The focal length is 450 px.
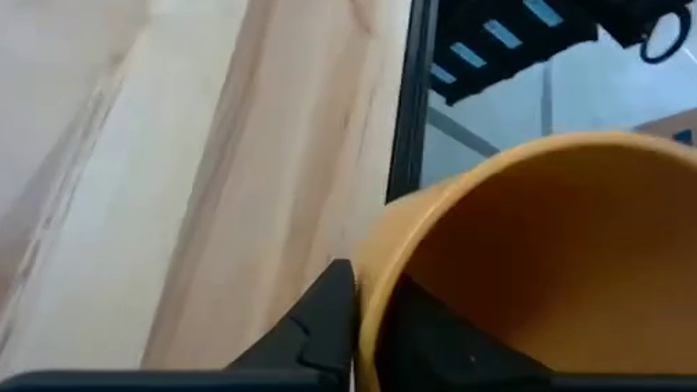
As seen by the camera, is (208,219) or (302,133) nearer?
(208,219)

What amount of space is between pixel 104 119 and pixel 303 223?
8.9 centimetres

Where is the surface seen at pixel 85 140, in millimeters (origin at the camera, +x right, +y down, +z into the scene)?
(-93, -19, 153)

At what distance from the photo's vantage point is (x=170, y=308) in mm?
156

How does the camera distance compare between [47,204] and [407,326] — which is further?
[47,204]

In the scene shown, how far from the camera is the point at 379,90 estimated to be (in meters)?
0.247

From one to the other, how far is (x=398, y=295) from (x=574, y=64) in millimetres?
2656

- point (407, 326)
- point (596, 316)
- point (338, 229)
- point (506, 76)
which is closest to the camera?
point (407, 326)

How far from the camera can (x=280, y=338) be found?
0.066m

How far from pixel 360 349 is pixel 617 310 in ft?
0.289

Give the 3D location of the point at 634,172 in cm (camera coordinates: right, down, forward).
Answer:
(6.2, -0.5, 9.9)

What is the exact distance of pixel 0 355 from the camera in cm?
12.5

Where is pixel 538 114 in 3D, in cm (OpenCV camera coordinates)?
(83.6, -35.9, 202.0)

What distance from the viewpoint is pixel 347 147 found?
0.733 feet

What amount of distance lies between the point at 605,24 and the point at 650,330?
40.9 cm

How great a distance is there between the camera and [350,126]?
228 mm

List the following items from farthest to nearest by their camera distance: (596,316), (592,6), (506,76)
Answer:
(506,76), (592,6), (596,316)

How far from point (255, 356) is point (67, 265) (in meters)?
0.112

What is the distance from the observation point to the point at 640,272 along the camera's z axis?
120mm

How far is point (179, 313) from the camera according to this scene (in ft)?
0.517

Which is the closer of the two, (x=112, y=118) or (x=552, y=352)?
(x=552, y=352)

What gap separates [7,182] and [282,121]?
0.108 metres

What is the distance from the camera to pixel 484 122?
175.6 cm
